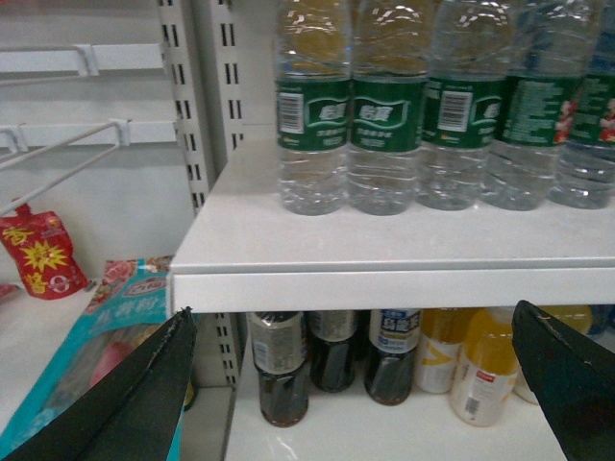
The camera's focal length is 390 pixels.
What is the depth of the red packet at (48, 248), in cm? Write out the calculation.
Actual size: about 9.4 cm
Edges: (16, 266), (69, 238)
Apparent size = sqrt((69 - 16)^2 + (266 - 238)^2) = 60 px
Distance from the camera = focal length * actual size / apparent size = 390 * 9.4 / 60 = 61.1 cm
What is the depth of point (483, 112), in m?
0.310
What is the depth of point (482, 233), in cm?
31.9
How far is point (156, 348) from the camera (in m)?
0.081
